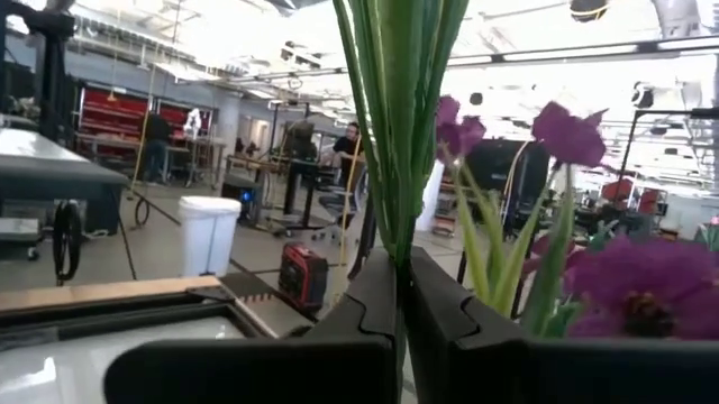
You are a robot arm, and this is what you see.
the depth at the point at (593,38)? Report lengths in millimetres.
3653

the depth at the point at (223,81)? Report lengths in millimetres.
4765

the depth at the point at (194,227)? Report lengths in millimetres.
2716

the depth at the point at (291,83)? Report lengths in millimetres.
4972

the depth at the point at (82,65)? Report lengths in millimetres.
4288

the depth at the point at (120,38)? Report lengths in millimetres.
4359

